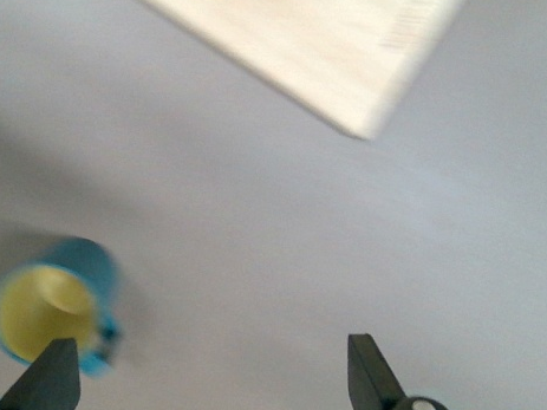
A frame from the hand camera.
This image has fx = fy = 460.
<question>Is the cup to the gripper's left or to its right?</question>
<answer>Pretty sure it's left.</answer>
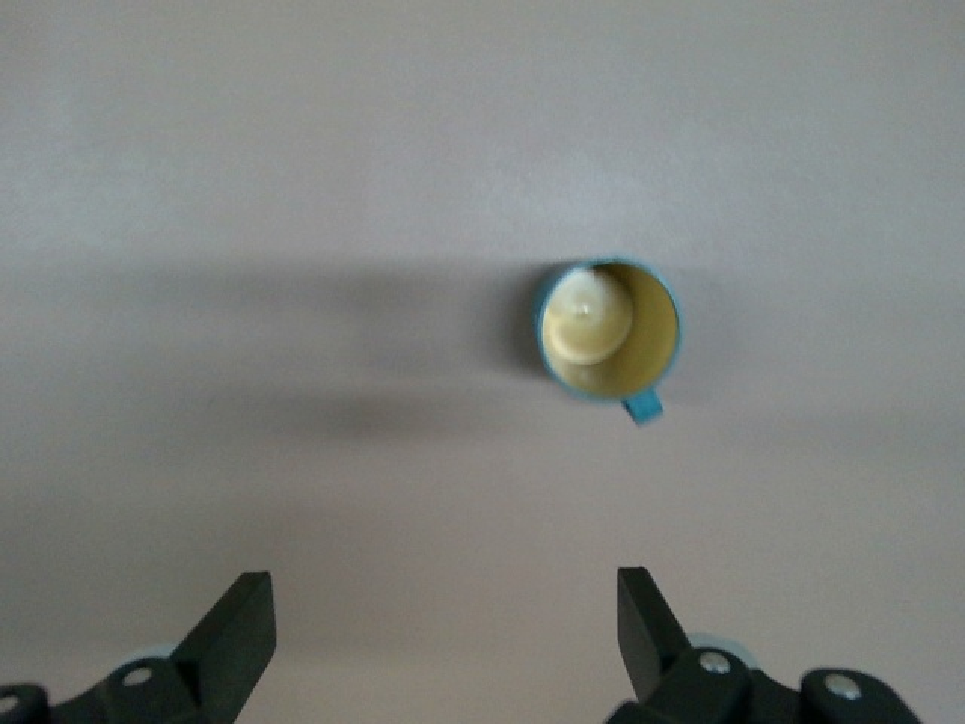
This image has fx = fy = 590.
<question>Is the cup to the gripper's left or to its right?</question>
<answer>Pretty sure it's right.</answer>
